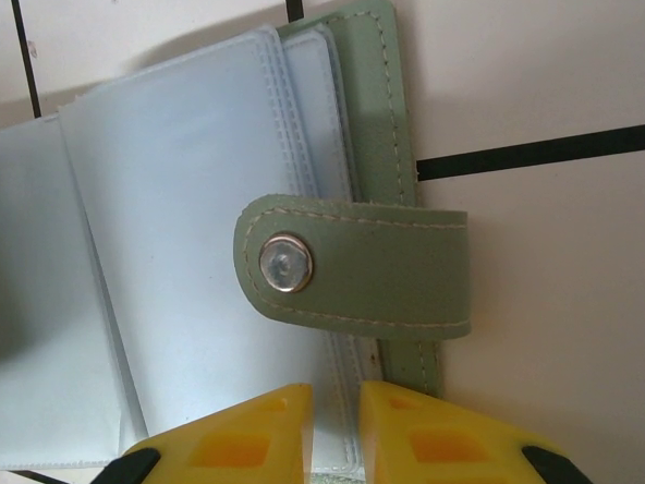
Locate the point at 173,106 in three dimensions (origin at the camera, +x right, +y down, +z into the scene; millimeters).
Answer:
(-31, -28, 90)

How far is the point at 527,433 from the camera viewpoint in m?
0.07

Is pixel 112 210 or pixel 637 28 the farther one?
pixel 112 210

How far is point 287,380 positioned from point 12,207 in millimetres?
91

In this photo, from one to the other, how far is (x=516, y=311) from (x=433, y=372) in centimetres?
2.0

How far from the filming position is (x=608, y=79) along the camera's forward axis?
0.221ft

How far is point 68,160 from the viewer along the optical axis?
0.11 metres

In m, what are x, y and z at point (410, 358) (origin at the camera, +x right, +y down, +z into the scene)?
(0.017, 0.023, 0.085)

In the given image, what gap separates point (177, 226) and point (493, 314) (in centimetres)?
6.8

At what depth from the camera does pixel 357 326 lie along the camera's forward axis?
0.07 meters

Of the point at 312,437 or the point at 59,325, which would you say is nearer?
the point at 312,437

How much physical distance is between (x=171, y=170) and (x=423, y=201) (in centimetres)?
5.4

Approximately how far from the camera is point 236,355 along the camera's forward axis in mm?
95

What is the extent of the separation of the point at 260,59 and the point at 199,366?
68 mm

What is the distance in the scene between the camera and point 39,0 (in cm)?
13.1

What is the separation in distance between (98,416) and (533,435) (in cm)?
10.9

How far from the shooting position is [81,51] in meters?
0.13

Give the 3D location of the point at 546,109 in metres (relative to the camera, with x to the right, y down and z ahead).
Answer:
(0.038, -0.022, 0.072)

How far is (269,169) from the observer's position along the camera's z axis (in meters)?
0.08

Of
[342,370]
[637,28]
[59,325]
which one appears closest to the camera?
[637,28]

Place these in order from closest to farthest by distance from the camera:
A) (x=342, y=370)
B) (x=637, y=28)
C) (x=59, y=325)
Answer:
(x=637, y=28) → (x=342, y=370) → (x=59, y=325)

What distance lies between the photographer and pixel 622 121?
67 mm
